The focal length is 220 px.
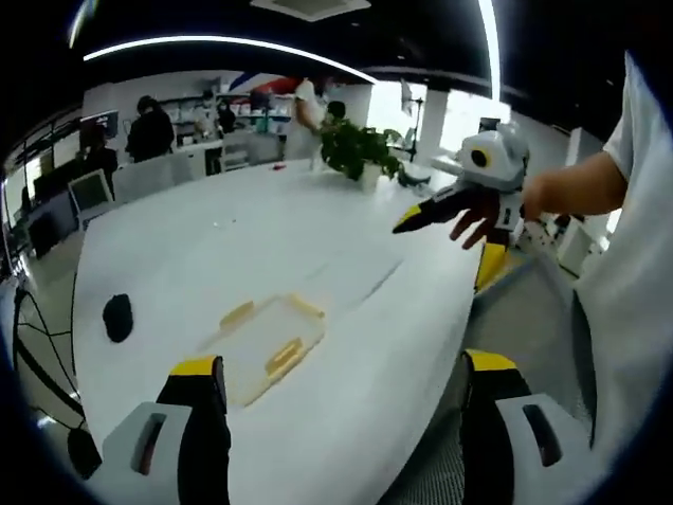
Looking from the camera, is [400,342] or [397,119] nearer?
[400,342]

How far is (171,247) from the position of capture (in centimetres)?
44.0

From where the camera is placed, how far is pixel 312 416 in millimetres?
200

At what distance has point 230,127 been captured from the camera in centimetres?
340.9

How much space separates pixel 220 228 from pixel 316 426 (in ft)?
1.68

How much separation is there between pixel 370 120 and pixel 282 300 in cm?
598.7

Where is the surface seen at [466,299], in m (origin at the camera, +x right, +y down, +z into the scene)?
(0.257, 0.093, 0.388)

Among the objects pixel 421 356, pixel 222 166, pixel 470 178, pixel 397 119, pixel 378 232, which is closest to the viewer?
pixel 470 178

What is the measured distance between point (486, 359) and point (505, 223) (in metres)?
0.18

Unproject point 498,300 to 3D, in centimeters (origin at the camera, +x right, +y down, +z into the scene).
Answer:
(30.4, 8.9, 33.5)

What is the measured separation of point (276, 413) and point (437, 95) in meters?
6.26

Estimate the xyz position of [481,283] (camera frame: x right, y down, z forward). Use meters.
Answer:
(0.141, 0.030, 0.185)

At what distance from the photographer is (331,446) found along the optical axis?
0.560 ft

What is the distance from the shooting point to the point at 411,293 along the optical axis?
39.5cm

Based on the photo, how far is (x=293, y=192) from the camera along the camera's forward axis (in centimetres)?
81.2

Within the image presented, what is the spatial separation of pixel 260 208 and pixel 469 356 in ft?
2.21

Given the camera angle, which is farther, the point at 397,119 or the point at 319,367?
the point at 397,119

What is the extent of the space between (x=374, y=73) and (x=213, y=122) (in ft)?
13.85

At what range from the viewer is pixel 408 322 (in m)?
0.34

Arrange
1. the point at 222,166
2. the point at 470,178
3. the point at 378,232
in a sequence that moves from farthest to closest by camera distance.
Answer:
the point at 222,166
the point at 378,232
the point at 470,178

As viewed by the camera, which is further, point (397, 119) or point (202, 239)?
point (397, 119)

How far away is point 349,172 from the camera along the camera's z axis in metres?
0.89

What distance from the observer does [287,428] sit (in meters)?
0.18
